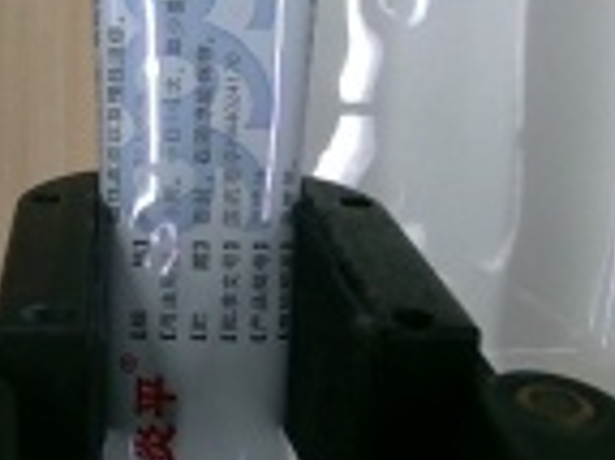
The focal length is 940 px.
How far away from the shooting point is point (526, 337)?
313mm

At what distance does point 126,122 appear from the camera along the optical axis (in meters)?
0.086

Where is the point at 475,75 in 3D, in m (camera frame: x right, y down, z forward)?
(0.048, -0.046, 0.293)

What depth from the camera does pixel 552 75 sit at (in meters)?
0.300

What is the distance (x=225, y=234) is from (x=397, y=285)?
0.016 meters

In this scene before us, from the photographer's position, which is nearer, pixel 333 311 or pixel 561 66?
pixel 333 311

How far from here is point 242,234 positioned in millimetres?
89

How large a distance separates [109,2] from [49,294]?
0.092 ft

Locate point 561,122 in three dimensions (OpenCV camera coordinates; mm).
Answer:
(74, -33, 304)

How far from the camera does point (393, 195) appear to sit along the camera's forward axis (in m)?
0.292

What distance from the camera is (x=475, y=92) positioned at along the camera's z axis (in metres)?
0.294

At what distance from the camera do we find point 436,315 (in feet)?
0.258

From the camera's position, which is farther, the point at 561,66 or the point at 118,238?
the point at 561,66

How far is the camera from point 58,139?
0.850 ft

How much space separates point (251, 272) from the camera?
90 millimetres

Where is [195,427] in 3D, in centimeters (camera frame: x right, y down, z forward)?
(-1.1, 1.9, 9.1)

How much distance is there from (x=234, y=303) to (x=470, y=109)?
0.709 ft

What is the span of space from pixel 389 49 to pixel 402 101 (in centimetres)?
1.6

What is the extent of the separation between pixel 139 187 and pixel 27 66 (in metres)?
0.183

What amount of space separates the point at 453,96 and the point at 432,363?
0.224m
